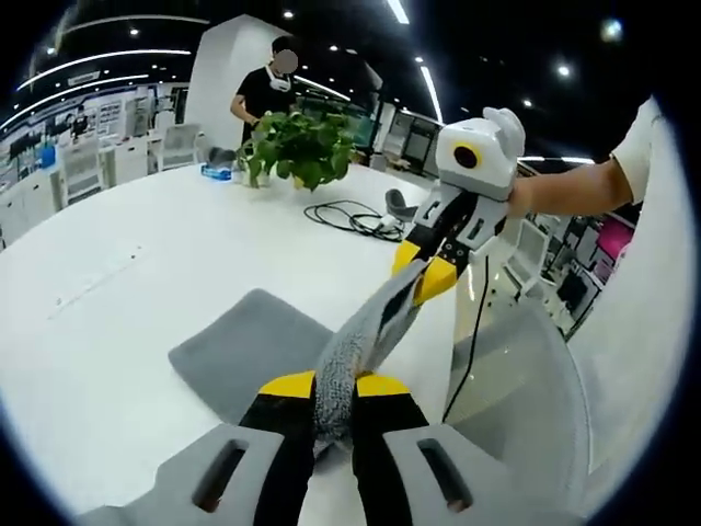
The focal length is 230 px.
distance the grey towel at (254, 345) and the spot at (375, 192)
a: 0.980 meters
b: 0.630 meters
a
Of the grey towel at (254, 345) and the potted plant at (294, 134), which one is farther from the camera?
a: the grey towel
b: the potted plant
b
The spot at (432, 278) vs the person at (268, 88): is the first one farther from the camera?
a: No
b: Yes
a
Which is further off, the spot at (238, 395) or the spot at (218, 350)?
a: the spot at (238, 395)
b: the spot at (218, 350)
b
